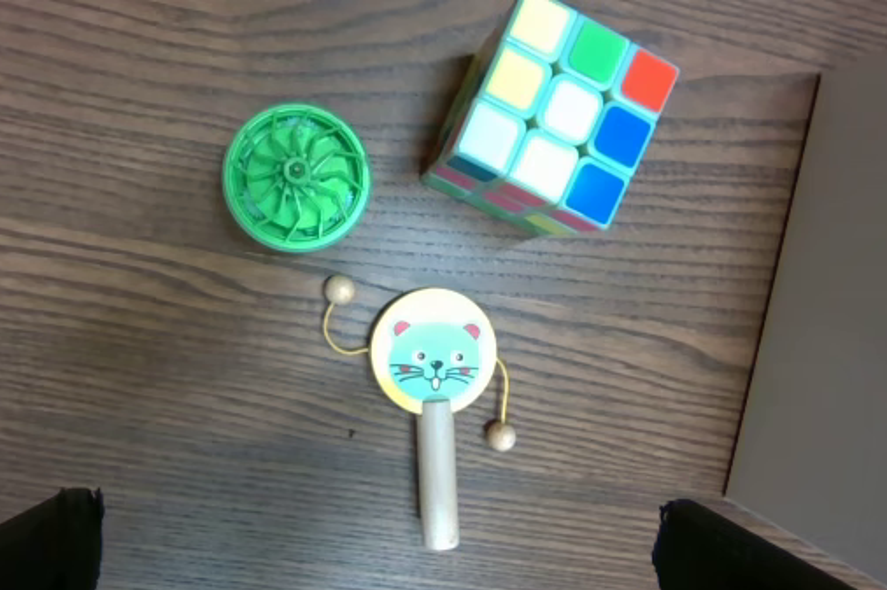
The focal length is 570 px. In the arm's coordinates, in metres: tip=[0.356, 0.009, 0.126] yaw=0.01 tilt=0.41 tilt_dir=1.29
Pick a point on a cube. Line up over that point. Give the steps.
Cube: at (565, 90)
Spot straight below the gripper: (339, 379)
Offset right in the picture ≈ 0.066 m
Offset up in the picture ≈ 0.098 m
Picture right, in the arm's axes = (cos(yaw), sin(yaw)) = (cos(0.01), sin(0.01)) = (1.000, 0.010)
Picture up, in the arm's axes = (-sin(yaw), cos(yaw)) = (-0.010, 1.000)
Move = offset right × picture right + offset up × picture up = 0.066 × (1.000, 0.010) + 0.098 × (-0.010, 1.000) = (0.065, 0.099) m
Goal = tip + move = (0.356, 0.009) + (0.065, 0.099) = (0.421, 0.108) m
Length of the move = √(0.065² + 0.099²) = 0.118 m
Lined up before the move (within 0.02 m)? 0.118 ≥ 0.02, so no
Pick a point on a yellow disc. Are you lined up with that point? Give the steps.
Yellow disc: at (433, 349)
Spot straight below the gripper: (339, 379)
Offset right in the picture ≈ 0.037 m
Offset up in the picture ≈ 0.013 m
Picture right, in the arm's axes = (cos(yaw), sin(yaw)) = (cos(0.01), sin(0.01)) = (1.000, 0.010)
Picture up, in the arm's axes = (-sin(yaw), cos(yaw)) = (-0.010, 1.000)
Move = offset right × picture right + offset up × picture up = 0.037 × (1.000, 0.010) + 0.013 × (-0.010, 1.000) = (0.037, 0.013) m
Goal = tip + move = (0.356, 0.009) + (0.037, 0.013) = (0.393, 0.022) m
Length of the move = √(0.037² + 0.013²) = 0.039 m
Lined up (within 0.02 m)? 0.039 ≥ 0.02, so no
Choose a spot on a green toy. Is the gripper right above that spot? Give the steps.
Green toy: at (297, 177)
Spot straight below the gripper: (339, 379)
Offset right in the picture ≈ -0.015 m
Offset up in the picture ≈ 0.075 m
Picture right, in the arm's axes = (cos(yaw), sin(yaw)) = (cos(0.01), sin(0.01)) = (1.000, 0.010)
Picture up, in the arm's axes = (-sin(yaw), cos(yaw)) = (-0.010, 1.000)
Move = offset right × picture right + offset up × picture up = -0.015 × (1.000, 0.010) + 0.075 × (-0.010, 1.000) = (-0.016, 0.075) m
Goal = tip + move = (0.356, 0.009) + (-0.016, 0.075) = (0.340, 0.084) m
Length of the move = √((-0.016)² + 0.075²) = 0.077 m
Lined up (within 0.02 m)? 0.077 ≥ 0.02, so no
